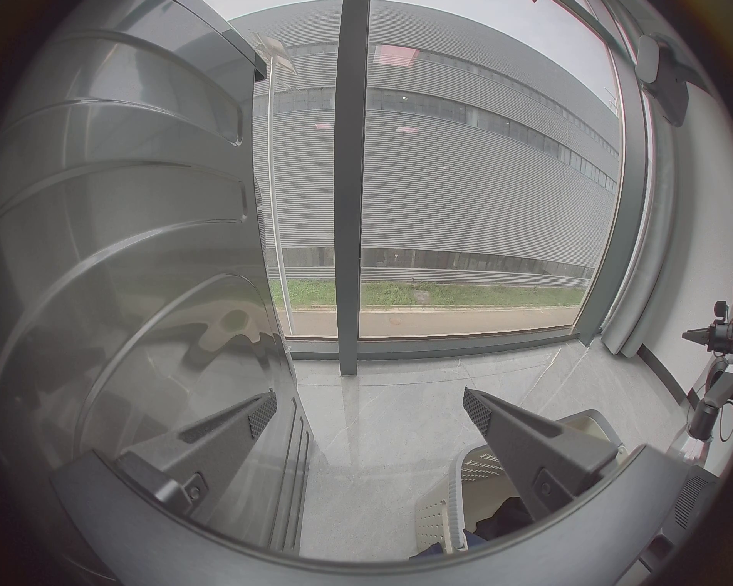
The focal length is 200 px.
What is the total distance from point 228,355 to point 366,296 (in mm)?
628

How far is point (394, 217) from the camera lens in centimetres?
64.4

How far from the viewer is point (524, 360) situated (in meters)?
0.803

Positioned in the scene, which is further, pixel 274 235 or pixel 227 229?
pixel 274 235

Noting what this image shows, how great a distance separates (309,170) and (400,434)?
0.858m

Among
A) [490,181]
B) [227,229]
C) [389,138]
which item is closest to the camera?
[227,229]

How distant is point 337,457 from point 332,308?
51.3 cm

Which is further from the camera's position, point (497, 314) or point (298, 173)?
point (497, 314)

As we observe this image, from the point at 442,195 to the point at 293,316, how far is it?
28.36 inches

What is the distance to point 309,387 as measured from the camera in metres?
0.692

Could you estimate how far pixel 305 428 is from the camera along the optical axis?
438 millimetres

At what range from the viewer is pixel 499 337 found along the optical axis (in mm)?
891

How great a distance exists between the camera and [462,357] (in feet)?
2.762

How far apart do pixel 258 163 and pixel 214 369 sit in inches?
24.60

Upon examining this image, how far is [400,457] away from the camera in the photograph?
0.477 m

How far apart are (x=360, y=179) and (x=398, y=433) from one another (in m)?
0.734

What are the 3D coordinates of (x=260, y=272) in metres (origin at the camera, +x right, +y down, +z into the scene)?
(-0.142, -0.027, 0.250)

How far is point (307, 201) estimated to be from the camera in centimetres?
57.5

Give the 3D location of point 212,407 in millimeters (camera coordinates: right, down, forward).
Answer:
(-138, 103, 137)

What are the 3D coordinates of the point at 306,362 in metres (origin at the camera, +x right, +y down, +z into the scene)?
(-0.254, 0.293, 0.803)

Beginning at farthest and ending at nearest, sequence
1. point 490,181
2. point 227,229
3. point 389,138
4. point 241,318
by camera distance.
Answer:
point 490,181, point 389,138, point 241,318, point 227,229

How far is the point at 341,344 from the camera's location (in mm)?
672
